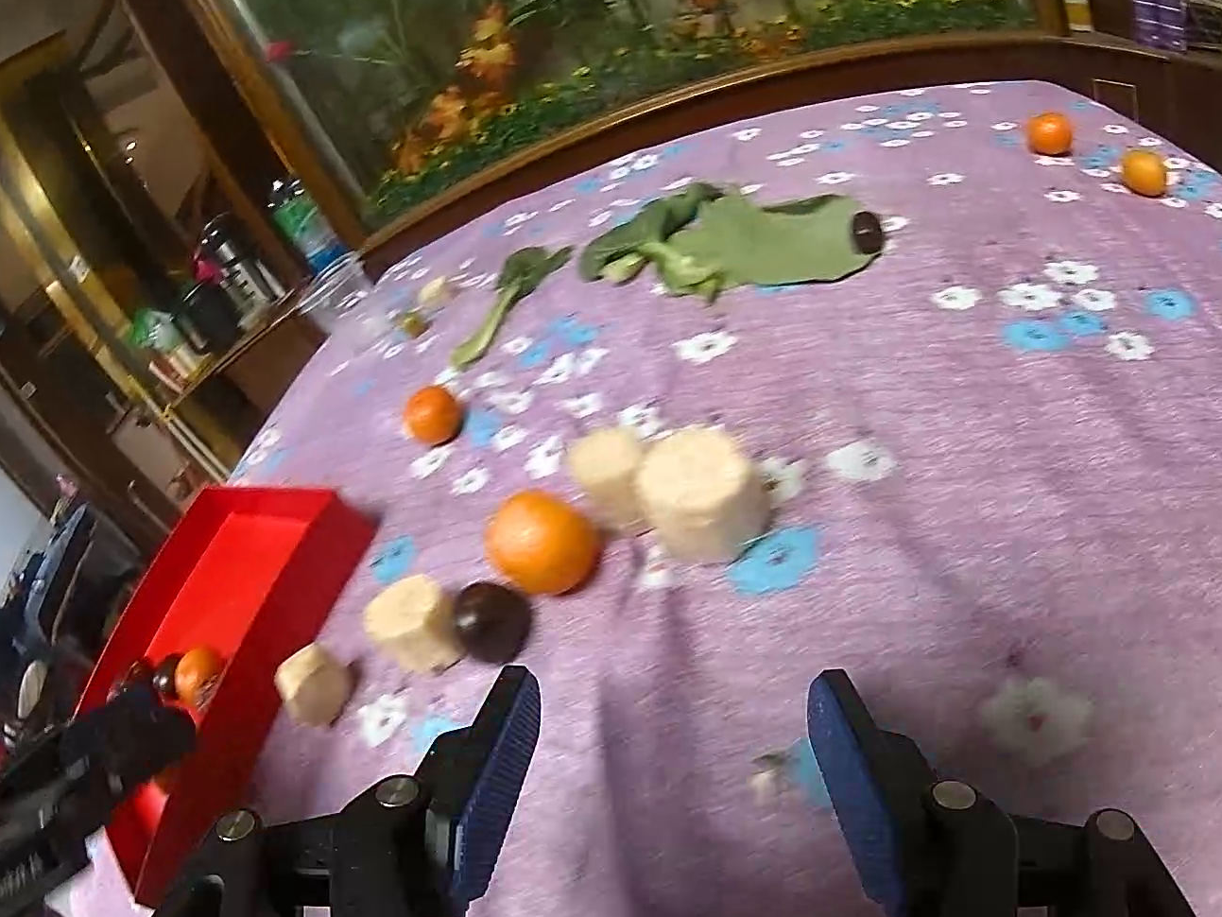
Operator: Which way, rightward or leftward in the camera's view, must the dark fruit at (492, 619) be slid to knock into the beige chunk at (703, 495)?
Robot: rightward
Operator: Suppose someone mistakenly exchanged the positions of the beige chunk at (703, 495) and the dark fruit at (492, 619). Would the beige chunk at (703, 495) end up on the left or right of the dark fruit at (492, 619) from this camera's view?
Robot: left
